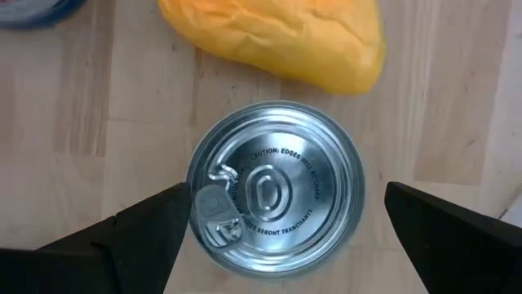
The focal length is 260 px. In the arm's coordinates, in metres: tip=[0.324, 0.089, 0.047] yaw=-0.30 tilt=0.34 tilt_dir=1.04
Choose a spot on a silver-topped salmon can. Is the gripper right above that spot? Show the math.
Silver-topped salmon can: at (276, 192)
Where the gripper would land: (282, 186)
Gap right in the image ≈ -0.002 m
Gap up in the image ≈ -0.003 m
Image right, in the arm's axes = (cos(yaw), sin(yaw)) = (cos(-0.30), sin(-0.30)) = (0.955, -0.296)
Image up, in the arm's axes = (-sin(yaw), cos(yaw)) = (0.296, 0.955)
Move = gap right · image right + gap up · image up = -0.002 · (0.955, -0.296) + (-0.003) · (0.296, 0.955) = (-0.003, -0.002) m
Goal = tip + move = (0.324, 0.089) + (-0.003, -0.002) = (0.321, 0.087) m
Length of the move = √((-0.003)² + (-0.002)²) = 0.004 m
Lined up (within 0.02 m)? 0.004 < 0.02, so yes
